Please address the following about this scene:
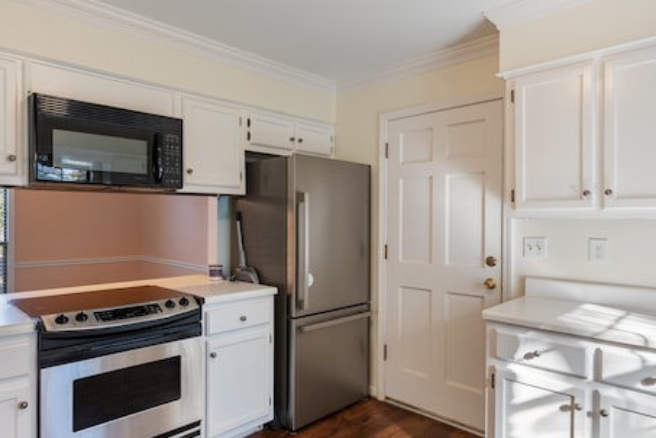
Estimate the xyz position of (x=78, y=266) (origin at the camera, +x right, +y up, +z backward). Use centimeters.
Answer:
(-283, -53, -474)

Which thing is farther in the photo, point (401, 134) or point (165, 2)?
point (401, 134)

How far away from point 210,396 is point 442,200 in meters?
1.93

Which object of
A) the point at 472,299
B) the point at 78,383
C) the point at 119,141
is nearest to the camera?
the point at 78,383

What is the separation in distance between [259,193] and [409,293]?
4.25 feet

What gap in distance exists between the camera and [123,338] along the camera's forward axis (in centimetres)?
204

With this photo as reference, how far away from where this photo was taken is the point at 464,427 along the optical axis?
2.93m

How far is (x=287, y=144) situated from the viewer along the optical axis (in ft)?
10.9

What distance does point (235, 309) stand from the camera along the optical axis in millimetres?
2568

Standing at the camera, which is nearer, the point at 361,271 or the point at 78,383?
the point at 78,383

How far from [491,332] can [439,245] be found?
0.98 meters

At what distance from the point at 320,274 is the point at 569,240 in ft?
4.78

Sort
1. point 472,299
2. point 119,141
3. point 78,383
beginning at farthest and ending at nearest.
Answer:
point 472,299 → point 119,141 → point 78,383

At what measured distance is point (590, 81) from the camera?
2125 mm

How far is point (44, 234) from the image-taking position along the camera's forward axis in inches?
180

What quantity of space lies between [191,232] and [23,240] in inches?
91.4

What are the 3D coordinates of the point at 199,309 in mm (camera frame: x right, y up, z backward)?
(-723, -505, -2379)

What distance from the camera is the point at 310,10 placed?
2400mm

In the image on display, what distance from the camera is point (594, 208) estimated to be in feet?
6.96

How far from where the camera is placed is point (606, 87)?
2.09 metres

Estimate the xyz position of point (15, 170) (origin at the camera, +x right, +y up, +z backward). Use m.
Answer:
(-1.50, 0.23, -1.99)

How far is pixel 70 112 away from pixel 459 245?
95.1 inches
